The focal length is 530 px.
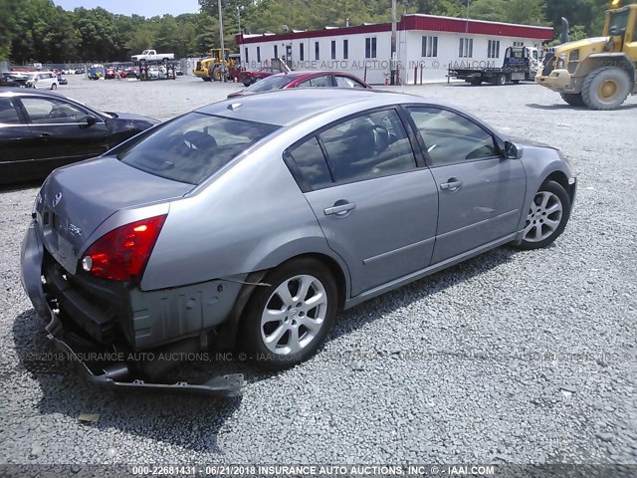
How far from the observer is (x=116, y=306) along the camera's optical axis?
2.61 m

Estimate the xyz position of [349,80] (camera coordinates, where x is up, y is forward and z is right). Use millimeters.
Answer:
(4148, 13938, 819)

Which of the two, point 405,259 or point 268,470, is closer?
point 268,470

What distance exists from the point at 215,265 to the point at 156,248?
1.00 ft

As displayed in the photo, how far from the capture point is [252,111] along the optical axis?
3.68 metres

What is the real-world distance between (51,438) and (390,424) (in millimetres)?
1706

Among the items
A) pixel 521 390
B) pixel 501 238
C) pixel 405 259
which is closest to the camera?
pixel 521 390

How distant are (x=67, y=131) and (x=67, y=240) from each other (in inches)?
223

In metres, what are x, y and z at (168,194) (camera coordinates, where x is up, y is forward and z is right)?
(0.23, 2.82, -0.79)

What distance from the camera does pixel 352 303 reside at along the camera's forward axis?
138 inches

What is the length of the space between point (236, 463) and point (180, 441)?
0.32 meters

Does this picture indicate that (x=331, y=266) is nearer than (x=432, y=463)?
No

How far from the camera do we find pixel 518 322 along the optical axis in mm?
3799

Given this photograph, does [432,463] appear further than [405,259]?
No

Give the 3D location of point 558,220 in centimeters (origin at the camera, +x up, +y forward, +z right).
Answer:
(18, 514, 232)

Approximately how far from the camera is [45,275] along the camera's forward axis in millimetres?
3188

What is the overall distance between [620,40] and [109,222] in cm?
1936

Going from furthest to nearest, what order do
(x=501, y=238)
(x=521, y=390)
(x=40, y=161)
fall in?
(x=40, y=161), (x=501, y=238), (x=521, y=390)

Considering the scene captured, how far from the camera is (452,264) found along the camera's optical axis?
4.17 meters

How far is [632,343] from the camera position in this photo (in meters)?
3.53

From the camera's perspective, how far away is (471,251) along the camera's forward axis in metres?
4.29

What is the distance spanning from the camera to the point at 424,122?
400 cm

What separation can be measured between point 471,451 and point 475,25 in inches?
1795
